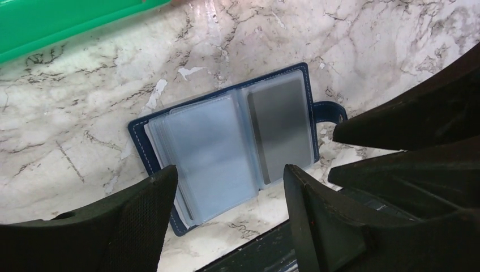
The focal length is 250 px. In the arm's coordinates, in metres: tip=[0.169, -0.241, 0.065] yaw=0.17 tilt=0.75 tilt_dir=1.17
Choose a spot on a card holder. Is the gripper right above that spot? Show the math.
Card holder: at (230, 135)
Spot straight below the gripper: (205, 149)
Gap right in the image ≈ 0.021 m
Gap up in the image ≈ 0.010 m
Image right, in the arm's axes = (cos(yaw), sin(yaw)) = (cos(0.17), sin(0.17)) = (0.986, 0.169)
Image up, in the arm's axes = (-sin(yaw), cos(yaw)) = (-0.169, 0.986)
Move = gap right × image right + gap up × image up = 0.021 × (0.986, 0.169) + 0.010 × (-0.169, 0.986) = (0.019, 0.013) m
Target = tip + move = (0.169, -0.241) + (0.019, 0.013) = (0.188, -0.228) m
Length of the move = √(0.019² + 0.013²) = 0.023 m
Lined up (within 0.02 m)? 0.023 ≥ 0.02, so no
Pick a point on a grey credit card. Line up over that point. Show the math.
Grey credit card: at (277, 101)
Spot straight below the gripper: (205, 149)
Gap right in the image ≈ 0.067 m
Gap up in the image ≈ 0.033 m
Image right, in the arm's axes = (cos(yaw), sin(yaw)) = (cos(0.17), sin(0.17)) = (0.986, 0.169)
Image up, in the arm's axes = (-sin(yaw), cos(yaw)) = (-0.169, 0.986)
Move = gap right × image right + gap up × image up = 0.067 × (0.986, 0.169) + 0.033 × (-0.169, 0.986) = (0.060, 0.044) m
Target = tip + move = (0.169, -0.241) + (0.060, 0.044) = (0.229, -0.197) m
Length of the move = √(0.060² + 0.044²) = 0.074 m
Lined up already (within 0.02 m)? 0.074 ≥ 0.02, so no
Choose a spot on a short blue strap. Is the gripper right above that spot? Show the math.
Short blue strap: at (329, 111)
Spot straight below the gripper: (205, 149)
Gap right in the image ≈ 0.121 m
Gap up in the image ≈ 0.022 m
Image right, in the arm's axes = (cos(yaw), sin(yaw)) = (cos(0.17), sin(0.17)) = (0.986, 0.169)
Image up, in the arm's axes = (-sin(yaw), cos(yaw)) = (-0.169, 0.986)
Move = gap right × image right + gap up × image up = 0.121 × (0.986, 0.169) + 0.022 × (-0.169, 0.986) = (0.116, 0.042) m
Target = tip + move = (0.169, -0.241) + (0.116, 0.042) = (0.285, -0.199) m
Length of the move = √(0.116² + 0.042²) = 0.123 m
Lined up (within 0.02 m)? 0.123 ≥ 0.02, so no
